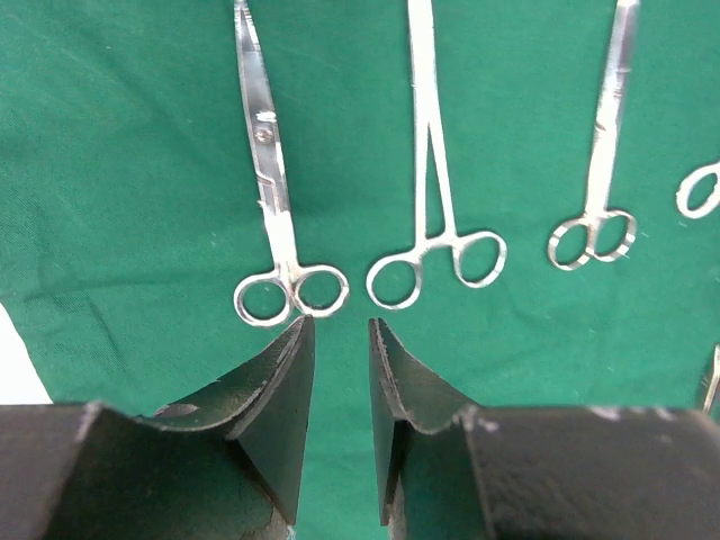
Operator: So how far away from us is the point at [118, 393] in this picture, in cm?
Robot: Close to 20.9 centimeters.
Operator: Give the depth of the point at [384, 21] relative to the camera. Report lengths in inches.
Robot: The depth is 6.2 inches.
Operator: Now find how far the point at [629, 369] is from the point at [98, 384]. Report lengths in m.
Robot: Straight line: 0.313 meters.
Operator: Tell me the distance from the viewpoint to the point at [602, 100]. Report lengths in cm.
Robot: It's 19.2 centimeters away.
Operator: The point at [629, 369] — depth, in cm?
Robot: It's roughly 29.0 centimeters from the lens.
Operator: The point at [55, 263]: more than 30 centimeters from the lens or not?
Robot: No.
